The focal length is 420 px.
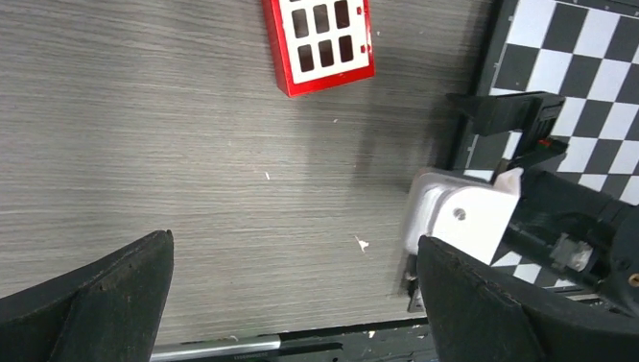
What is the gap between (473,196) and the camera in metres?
0.197

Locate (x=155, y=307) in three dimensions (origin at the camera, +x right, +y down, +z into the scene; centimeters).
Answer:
(-5.1, 4.0, 12.7)

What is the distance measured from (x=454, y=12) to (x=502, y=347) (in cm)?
30.2

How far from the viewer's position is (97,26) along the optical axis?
25.4 cm

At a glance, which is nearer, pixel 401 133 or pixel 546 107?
pixel 546 107

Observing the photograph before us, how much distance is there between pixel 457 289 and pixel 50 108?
0.273 metres

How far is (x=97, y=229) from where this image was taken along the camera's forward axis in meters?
0.307

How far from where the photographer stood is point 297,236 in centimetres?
36.9

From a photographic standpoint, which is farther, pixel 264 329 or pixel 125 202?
pixel 264 329

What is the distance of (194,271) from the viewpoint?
0.349 metres

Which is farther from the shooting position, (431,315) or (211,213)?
(211,213)

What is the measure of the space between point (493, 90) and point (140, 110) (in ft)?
0.950

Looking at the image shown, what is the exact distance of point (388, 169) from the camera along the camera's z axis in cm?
37.0

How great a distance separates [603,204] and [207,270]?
0.288m

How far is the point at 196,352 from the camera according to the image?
14.98 inches

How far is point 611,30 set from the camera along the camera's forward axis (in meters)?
0.383

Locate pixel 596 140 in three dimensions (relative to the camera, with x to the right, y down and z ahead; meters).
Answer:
(0.284, -0.041, 0.435)

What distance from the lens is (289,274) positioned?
383mm

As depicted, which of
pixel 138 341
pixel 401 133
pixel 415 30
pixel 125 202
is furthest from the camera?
pixel 401 133

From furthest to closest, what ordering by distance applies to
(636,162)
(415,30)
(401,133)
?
(636,162) → (401,133) → (415,30)

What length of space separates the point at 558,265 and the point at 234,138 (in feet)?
0.755

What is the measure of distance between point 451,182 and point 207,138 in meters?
0.182

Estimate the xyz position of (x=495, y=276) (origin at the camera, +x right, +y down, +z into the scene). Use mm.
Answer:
(42, 23, 100)
